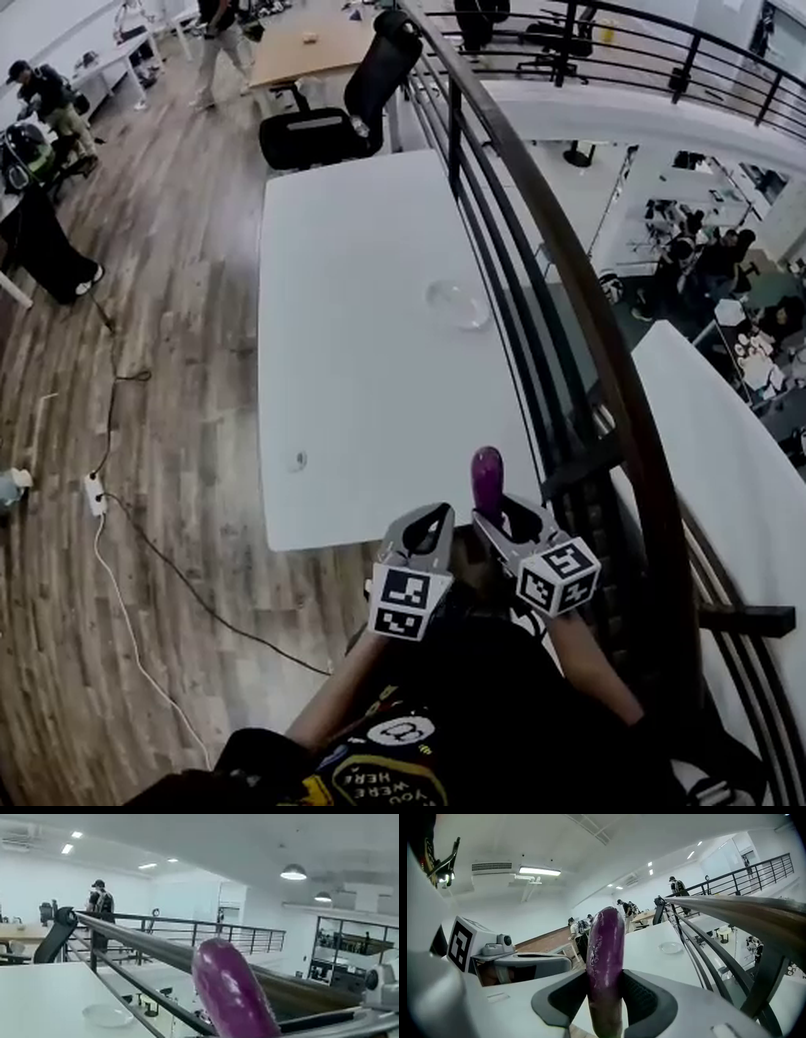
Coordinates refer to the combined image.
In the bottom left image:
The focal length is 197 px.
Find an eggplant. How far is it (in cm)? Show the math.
Pixel: (234, 990)
Endpoints: (204, 1008), (257, 981)
Span in pixels = √((257 - 204)² + (1008 - 981)²) = 59 px
Actual span ≈ 4.7 cm
Depth = focal length · actual span / span in pixels = 197 · 4.7 / 59 = 15.7 cm
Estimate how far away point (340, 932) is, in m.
6.669
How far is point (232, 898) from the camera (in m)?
6.193
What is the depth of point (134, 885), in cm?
760.4
